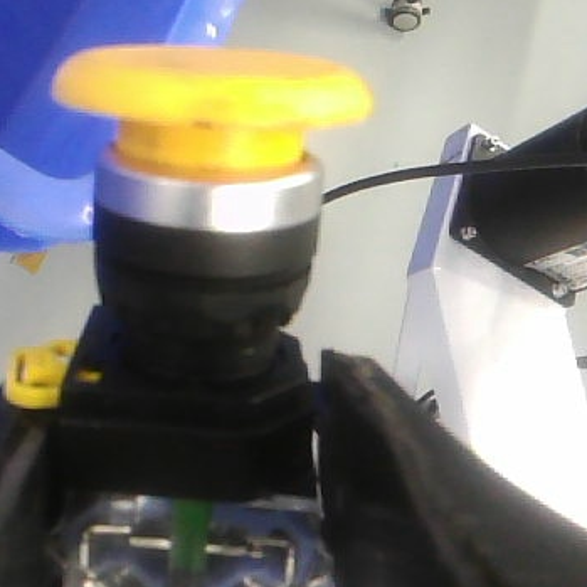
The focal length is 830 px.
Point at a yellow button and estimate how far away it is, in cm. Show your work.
Location: (209, 110)
Opposite edges: (78, 109), (370, 109)
Span in pixels = 370 - 78 = 292 px
Actual span: about 3.3 cm
Depth = focal length * actual span / span in pixels = 830 * 3.3 / 292 = 9.4 cm
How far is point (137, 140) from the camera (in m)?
0.10
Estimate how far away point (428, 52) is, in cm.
180.3
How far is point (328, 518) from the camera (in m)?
0.10
